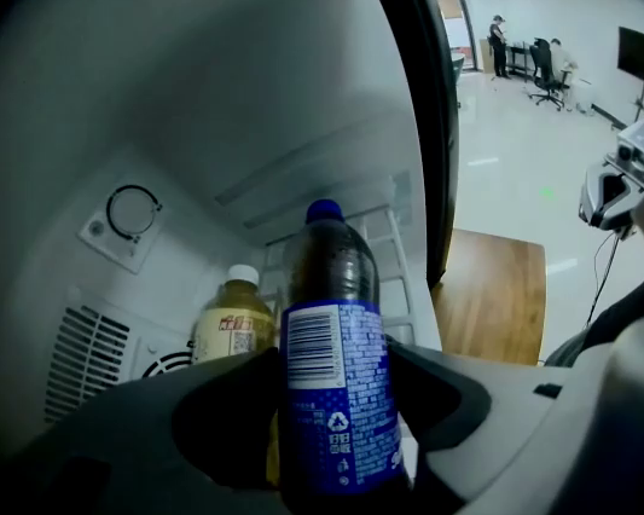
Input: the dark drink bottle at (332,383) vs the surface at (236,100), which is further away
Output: the surface at (236,100)
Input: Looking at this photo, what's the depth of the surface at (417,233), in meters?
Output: 0.212 meters
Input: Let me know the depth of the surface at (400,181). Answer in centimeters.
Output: 15.0 centimeters
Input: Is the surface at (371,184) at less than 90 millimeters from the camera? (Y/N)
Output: N
